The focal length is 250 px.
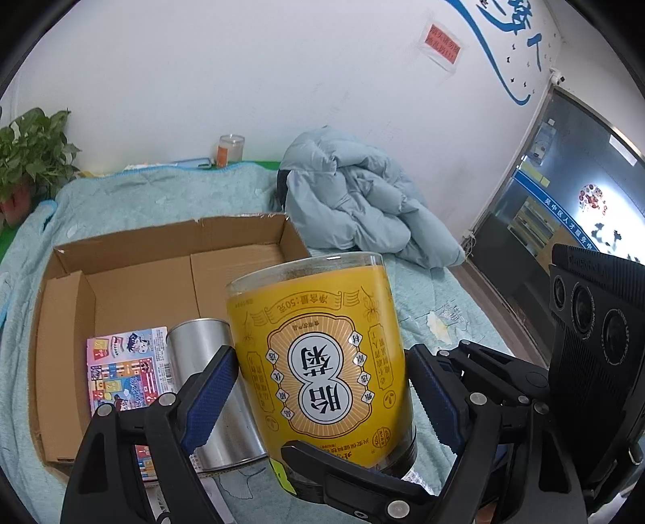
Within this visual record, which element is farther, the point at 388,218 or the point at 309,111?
the point at 309,111

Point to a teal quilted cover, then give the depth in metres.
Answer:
(141, 197), 0.490 metres

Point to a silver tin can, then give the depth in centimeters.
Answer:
(230, 429), 19.0 centimeters

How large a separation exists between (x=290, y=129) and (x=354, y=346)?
2.990 feet

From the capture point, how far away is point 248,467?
226 millimetres

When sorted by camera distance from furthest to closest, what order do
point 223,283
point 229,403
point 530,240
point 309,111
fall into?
point 530,240
point 309,111
point 223,283
point 229,403

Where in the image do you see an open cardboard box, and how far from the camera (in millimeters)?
[133,262], 345 millimeters

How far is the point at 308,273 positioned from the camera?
0.313 ft

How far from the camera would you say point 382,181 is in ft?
1.699

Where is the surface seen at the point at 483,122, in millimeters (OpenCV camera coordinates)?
(1057, -1026, 1118)

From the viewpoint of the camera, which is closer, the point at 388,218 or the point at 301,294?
the point at 301,294

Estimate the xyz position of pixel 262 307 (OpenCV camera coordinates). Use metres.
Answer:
(-0.024, 0.011, 0.096)

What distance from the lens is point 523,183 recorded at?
161.5 cm

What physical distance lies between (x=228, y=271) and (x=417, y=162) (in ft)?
4.020

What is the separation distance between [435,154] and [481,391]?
145.3 centimetres

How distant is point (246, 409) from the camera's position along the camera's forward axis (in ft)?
0.711

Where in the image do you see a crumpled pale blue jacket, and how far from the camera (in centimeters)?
[363,205], 51.4 centimeters

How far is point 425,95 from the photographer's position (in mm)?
856

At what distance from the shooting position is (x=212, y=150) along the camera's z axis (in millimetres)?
710

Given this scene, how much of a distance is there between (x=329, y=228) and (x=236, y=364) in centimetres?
41.4

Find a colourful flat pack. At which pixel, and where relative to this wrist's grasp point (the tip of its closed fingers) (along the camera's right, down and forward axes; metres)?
(125, 367), offset (-0.240, 0.072, 0.088)

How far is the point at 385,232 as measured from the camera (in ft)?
1.729

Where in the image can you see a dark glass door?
(564, 193)
